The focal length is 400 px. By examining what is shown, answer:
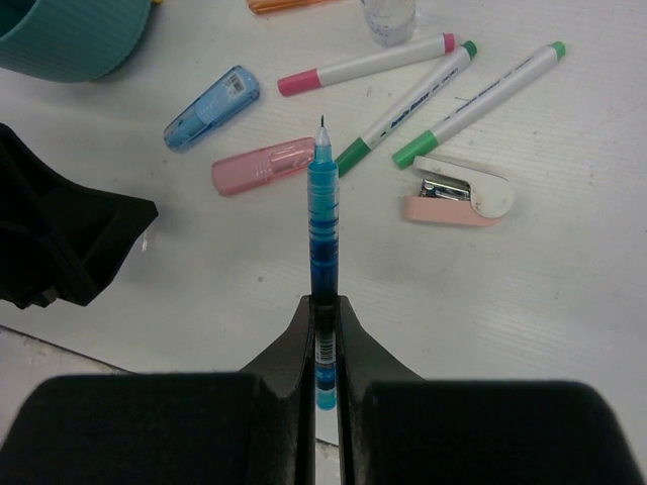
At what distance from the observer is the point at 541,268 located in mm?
265

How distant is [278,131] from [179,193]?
9.6 centimetres

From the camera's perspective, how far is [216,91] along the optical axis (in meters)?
0.287

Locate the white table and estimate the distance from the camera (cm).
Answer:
(566, 283), 26.3 cm

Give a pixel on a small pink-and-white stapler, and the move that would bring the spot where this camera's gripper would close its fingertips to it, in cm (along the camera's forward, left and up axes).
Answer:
(459, 192), offset (10.2, -8.3, 5.3)

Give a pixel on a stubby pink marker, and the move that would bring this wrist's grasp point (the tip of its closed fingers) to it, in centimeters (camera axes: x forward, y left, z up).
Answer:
(264,166), offset (13.7, 4.7, 7.7)

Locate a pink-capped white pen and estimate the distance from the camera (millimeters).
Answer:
(364, 64), 270 millimeters

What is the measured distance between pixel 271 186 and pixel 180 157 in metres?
0.080

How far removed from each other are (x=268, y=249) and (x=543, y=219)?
19.5 centimetres

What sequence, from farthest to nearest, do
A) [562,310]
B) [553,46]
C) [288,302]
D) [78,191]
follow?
[288,302] → [562,310] → [553,46] → [78,191]

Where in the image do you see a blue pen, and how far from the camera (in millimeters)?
(324, 217), 122 millimeters

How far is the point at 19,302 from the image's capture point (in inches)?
8.01

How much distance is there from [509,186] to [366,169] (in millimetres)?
95

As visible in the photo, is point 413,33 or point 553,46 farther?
point 413,33

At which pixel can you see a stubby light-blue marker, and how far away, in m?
(213,109), 0.290 m

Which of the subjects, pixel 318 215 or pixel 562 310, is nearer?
pixel 318 215

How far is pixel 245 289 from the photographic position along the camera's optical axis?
31.5 centimetres

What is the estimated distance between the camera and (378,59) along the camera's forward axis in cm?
26.8

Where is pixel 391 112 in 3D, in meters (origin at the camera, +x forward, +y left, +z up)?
(0.270, -0.041, 0.093)

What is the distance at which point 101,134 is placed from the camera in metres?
0.328

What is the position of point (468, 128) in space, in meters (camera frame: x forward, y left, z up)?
(0.266, -0.092, 0.080)

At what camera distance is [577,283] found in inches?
10.29

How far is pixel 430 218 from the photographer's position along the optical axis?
25.7cm
